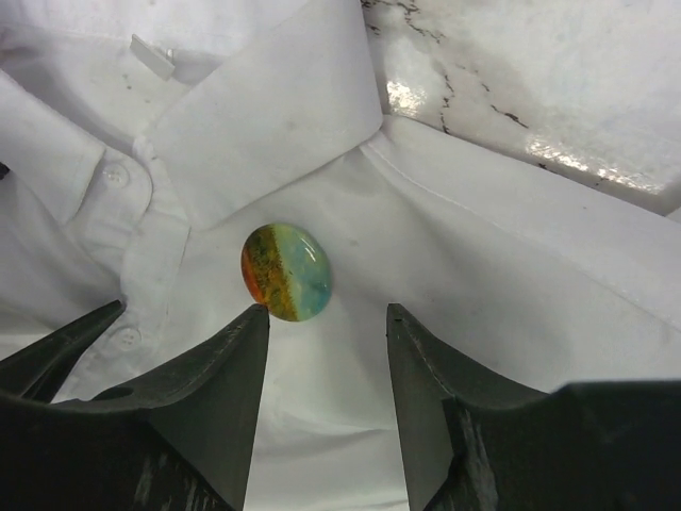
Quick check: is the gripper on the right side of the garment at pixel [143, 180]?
Yes.
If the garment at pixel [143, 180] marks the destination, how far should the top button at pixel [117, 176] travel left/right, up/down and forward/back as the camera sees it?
12 mm to the right; 2 mm down; 0 mm forward.
